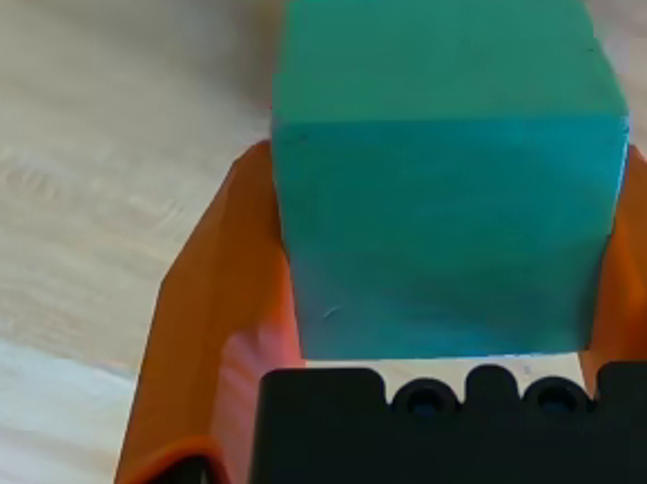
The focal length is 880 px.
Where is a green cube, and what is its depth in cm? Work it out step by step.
Position in the image: (440, 152)
Edges: (273, 162), (625, 162)
Size in the image = 625 - 273 = 352 px
Actual size ≈ 4.1 cm
Depth = focal length * actual size / size in the image = 880 * 4.1 / 352 = 10.2 cm
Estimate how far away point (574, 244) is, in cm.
10.9
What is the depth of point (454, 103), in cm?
10.0
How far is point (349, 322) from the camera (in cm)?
11.8
